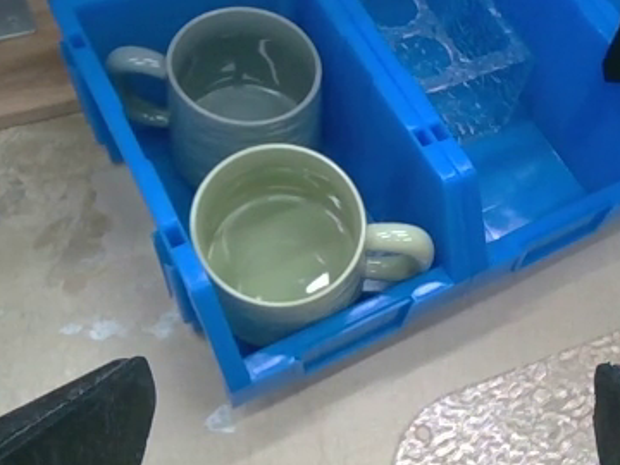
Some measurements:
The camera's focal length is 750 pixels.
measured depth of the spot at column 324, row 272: 428 millimeters
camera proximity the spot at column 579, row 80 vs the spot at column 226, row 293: The spot at column 226, row 293
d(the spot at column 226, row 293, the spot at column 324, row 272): 69 millimeters
